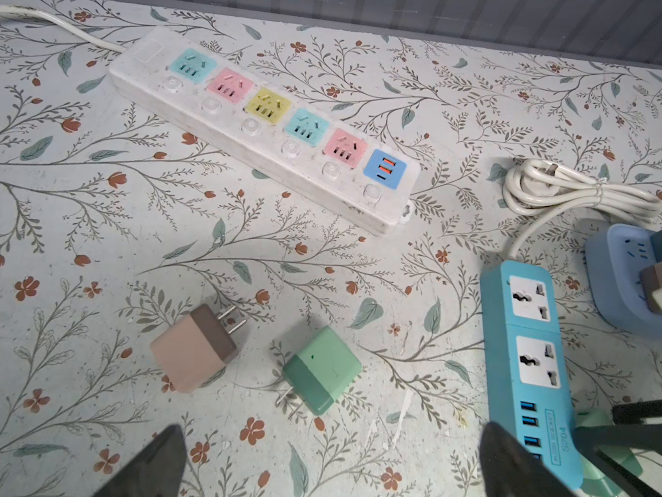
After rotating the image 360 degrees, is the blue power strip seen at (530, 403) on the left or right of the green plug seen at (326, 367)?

Right

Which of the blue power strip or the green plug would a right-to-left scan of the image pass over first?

The blue power strip

